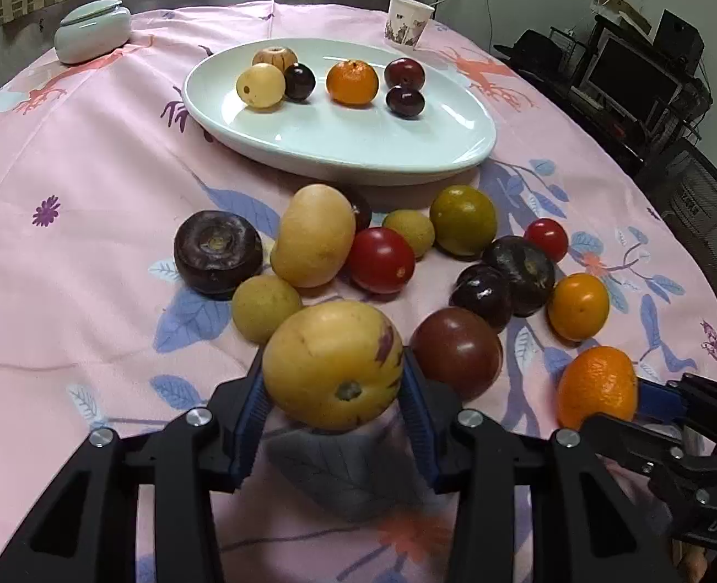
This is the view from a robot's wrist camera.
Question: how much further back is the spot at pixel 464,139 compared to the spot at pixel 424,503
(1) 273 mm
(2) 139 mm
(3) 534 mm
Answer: 2

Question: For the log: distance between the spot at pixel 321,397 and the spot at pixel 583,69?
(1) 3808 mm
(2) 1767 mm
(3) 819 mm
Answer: 2

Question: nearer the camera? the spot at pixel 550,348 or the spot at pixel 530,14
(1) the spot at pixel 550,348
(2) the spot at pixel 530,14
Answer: 1

